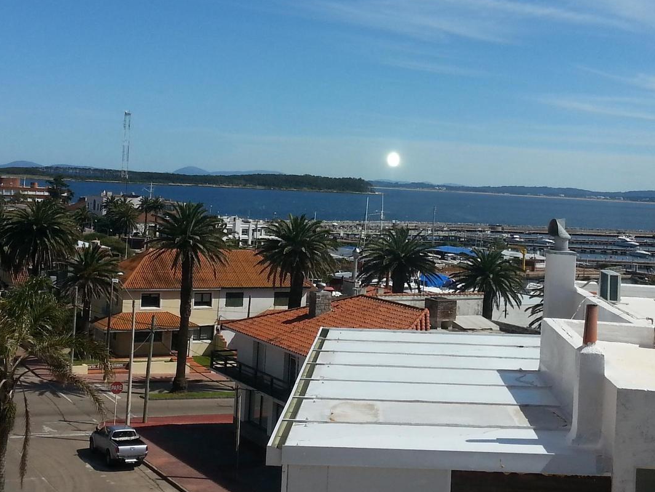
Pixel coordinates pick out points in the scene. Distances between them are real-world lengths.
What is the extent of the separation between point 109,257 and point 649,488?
47209 mm

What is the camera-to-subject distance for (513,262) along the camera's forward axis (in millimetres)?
58872

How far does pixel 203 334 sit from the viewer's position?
6142 centimetres

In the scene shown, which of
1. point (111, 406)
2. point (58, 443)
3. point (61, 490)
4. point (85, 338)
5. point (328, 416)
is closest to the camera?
point (328, 416)

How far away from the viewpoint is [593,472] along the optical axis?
27.5 ft

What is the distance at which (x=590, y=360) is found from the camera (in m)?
9.05

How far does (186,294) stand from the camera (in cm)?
4899

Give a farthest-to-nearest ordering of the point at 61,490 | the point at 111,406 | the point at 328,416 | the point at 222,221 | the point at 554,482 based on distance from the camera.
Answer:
the point at 222,221 → the point at 111,406 → the point at 61,490 → the point at 328,416 → the point at 554,482

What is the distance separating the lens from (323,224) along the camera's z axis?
5484 centimetres

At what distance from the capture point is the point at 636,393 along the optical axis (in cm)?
814

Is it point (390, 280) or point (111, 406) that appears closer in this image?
point (111, 406)

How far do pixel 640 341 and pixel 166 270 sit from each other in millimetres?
52350

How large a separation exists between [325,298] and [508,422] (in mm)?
29592

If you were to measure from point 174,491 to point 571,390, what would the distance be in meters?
24.0

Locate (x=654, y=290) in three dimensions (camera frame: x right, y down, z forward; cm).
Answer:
(696, 94, 1853)

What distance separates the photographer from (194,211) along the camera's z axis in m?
47.5

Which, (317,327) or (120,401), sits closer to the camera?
(317,327)

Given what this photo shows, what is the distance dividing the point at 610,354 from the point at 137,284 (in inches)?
2026

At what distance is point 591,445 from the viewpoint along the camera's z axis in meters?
8.95

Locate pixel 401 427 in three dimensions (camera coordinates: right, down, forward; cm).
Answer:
(80, 193, 955)

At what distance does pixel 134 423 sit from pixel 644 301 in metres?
29.5

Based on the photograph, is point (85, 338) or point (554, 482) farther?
point (85, 338)

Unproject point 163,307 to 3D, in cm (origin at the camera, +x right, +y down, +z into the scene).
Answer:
(-1110, 411, 6030)
